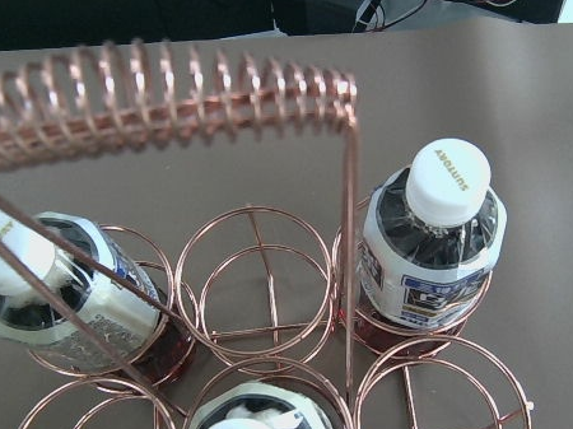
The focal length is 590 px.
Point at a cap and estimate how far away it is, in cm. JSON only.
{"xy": [448, 180], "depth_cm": 22.7}
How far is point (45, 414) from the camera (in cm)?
41.4
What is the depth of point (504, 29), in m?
0.511
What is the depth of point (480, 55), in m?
0.503
